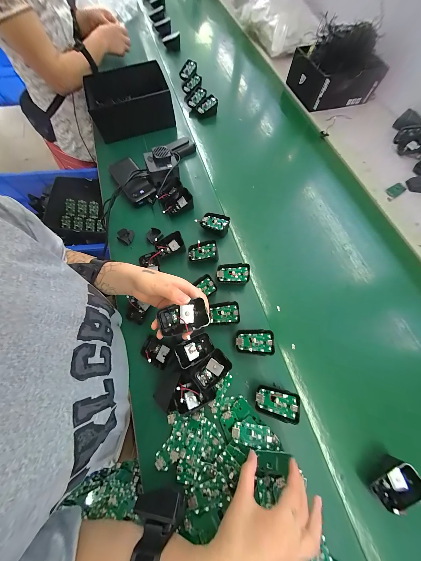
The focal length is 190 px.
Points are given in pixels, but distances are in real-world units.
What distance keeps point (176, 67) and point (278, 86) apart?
0.40 metres

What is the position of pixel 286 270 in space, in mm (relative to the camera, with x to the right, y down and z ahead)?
(522, -70, 1288)

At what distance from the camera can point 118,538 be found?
0.798 feet

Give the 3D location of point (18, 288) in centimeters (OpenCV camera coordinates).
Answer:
(-18.5, 0.7, 17.9)

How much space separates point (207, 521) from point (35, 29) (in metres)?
1.23

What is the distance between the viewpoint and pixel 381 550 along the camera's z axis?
0.36 m

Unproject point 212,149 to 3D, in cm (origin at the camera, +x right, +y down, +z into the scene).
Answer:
(1.4, -87.3, 123.5)

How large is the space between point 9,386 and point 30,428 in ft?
0.14

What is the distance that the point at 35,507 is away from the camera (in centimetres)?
15.8

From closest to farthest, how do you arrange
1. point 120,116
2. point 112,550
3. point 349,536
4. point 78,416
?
point 78,416, point 112,550, point 349,536, point 120,116

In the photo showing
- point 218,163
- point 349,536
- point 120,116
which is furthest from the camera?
point 218,163

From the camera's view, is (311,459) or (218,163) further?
(218,163)

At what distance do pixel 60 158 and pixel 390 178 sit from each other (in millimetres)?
1409

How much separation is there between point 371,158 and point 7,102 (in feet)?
5.85

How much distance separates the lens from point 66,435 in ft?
0.59

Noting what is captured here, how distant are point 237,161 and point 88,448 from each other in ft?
4.72

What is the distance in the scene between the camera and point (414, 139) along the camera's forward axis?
0.58m

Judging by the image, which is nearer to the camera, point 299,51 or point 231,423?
point 231,423

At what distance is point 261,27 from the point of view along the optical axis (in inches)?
30.14

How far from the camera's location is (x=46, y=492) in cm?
16.1

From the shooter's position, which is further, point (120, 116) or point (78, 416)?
point (120, 116)

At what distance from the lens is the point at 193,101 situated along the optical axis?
2.058 feet

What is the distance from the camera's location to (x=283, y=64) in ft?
2.43
